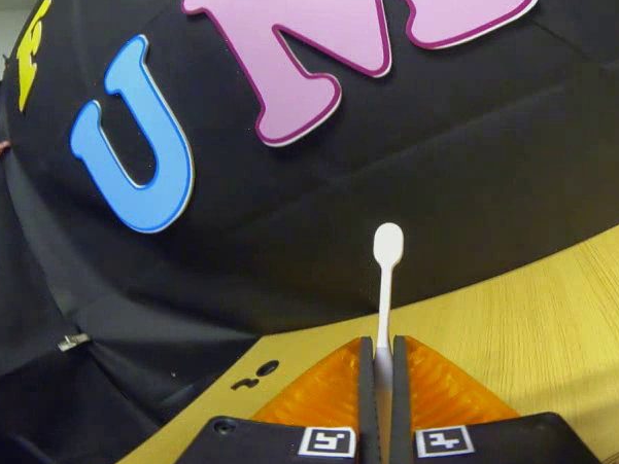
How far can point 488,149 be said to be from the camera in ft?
1.02

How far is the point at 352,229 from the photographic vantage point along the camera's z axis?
1.403 ft

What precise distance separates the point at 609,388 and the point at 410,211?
0.31 meters

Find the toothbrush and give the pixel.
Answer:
(385, 299)

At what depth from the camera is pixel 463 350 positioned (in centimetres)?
31.7

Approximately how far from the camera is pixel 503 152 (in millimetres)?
306

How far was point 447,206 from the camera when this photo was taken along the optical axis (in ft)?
1.20

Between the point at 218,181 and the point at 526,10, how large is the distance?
453 millimetres

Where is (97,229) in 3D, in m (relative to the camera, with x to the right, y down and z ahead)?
(-0.481, 0.011, 0.635)

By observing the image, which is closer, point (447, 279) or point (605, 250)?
point (605, 250)

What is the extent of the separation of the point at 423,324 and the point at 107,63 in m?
0.67

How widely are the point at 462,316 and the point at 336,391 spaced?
13.15 inches

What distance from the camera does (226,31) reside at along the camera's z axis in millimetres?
326

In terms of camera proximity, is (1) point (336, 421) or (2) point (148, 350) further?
(2) point (148, 350)

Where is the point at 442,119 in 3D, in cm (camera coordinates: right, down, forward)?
(13.8, -13.4, 31.0)

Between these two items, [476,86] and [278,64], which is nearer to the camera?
[476,86]

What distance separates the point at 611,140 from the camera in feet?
0.80

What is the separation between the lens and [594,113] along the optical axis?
0.24 m
